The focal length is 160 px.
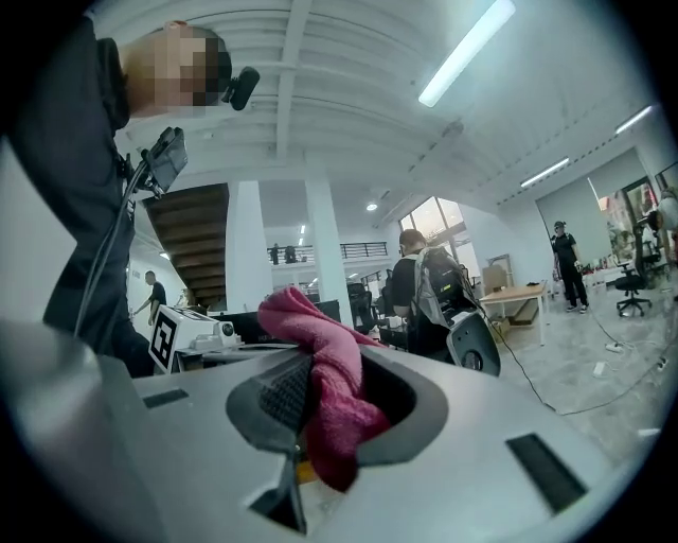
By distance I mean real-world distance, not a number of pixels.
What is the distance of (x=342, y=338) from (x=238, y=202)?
2.035 metres

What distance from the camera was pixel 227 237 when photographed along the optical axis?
144.5 centimetres

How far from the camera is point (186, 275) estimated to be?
2.325 m

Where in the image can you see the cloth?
[317, 367]

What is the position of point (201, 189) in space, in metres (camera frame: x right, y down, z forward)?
(-1.769, -1.044, 1.621)

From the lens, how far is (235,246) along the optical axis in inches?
57.87

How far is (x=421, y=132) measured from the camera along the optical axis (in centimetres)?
148.8

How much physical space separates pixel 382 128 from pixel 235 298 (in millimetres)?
2426

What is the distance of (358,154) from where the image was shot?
184.7cm

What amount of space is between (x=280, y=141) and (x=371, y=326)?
2.762m

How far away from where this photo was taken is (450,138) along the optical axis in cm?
142.7

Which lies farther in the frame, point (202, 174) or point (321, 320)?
point (202, 174)

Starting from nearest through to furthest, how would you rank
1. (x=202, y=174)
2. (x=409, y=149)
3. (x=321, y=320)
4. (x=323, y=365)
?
(x=323, y=365)
(x=321, y=320)
(x=202, y=174)
(x=409, y=149)

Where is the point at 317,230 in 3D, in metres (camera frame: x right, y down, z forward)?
(-0.172, -0.353, 1.473)

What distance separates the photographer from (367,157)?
6.287 feet

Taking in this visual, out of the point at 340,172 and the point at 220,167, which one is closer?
the point at 220,167

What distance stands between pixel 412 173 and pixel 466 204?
5.781ft

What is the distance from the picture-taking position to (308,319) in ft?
0.346
